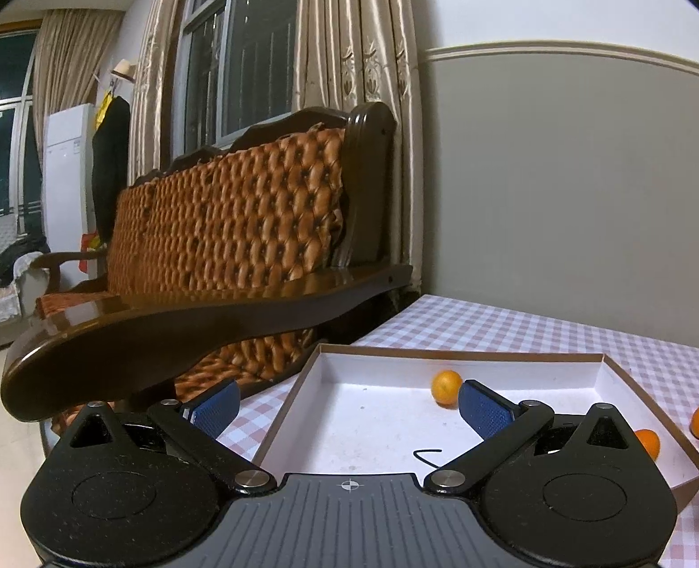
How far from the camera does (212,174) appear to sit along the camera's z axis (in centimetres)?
87.2

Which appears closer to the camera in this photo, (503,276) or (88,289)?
(503,276)

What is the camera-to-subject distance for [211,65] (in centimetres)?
141.8

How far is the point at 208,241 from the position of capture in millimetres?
829

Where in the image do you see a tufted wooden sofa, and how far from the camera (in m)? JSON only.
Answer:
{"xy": [224, 225], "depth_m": 0.787}

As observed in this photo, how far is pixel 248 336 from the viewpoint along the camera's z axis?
1.159ft

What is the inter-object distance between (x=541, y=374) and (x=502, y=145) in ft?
1.526

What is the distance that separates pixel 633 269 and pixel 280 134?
821mm

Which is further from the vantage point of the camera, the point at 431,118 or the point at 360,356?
the point at 431,118

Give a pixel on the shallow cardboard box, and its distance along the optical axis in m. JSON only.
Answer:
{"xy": [467, 356], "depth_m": 0.320}

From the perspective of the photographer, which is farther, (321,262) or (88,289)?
(88,289)

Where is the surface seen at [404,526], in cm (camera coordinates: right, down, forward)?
(1.0, 4.2, 4.6)

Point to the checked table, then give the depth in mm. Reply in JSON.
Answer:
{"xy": [530, 323], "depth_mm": 518}

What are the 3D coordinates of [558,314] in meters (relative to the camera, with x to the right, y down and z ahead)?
(0.408, 0.056, 0.558)

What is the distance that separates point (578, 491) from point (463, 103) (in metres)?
0.720

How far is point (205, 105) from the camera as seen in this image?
152.3cm

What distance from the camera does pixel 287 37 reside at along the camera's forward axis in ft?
3.273

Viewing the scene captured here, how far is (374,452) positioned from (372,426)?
0.117 feet

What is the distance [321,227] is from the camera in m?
0.602

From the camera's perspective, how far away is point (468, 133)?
1.995ft
